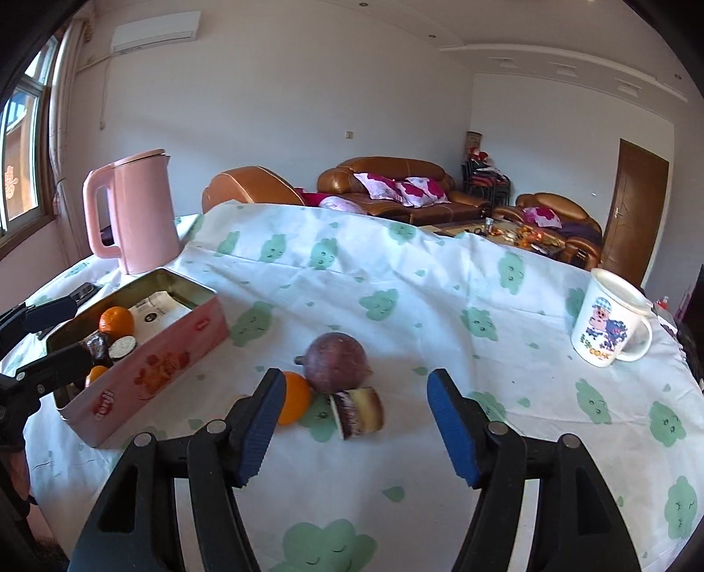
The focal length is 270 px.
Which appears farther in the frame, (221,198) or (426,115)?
(426,115)

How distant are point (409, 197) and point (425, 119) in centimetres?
164.2

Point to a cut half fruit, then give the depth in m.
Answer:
(356, 414), 0.160 m

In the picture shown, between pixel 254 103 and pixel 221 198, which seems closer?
pixel 221 198

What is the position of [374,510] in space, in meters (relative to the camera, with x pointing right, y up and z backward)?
(0.011, -0.125, -0.128)

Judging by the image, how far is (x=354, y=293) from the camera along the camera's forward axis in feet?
1.123

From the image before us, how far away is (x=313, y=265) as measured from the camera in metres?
0.399

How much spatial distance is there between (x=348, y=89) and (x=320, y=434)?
320.1cm

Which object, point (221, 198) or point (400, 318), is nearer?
point (400, 318)

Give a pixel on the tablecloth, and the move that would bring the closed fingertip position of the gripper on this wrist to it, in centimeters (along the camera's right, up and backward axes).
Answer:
[439,317], offset (9.2, 2.1, -15.9)

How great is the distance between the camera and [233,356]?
0.233 meters

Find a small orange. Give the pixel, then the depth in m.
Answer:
(294, 397), 0.172 m

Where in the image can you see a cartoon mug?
(612, 326)

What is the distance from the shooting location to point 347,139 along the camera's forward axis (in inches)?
102.40

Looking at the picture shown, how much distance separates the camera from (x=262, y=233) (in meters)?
0.440

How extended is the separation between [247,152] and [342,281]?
7.790 feet

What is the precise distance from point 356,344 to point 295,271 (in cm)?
21.7

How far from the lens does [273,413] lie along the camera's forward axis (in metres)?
0.093

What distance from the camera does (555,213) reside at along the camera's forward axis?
260.7cm

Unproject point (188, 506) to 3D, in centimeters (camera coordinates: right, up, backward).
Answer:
(-10.6, -12.9, -10.9)

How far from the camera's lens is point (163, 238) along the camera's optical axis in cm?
39.1
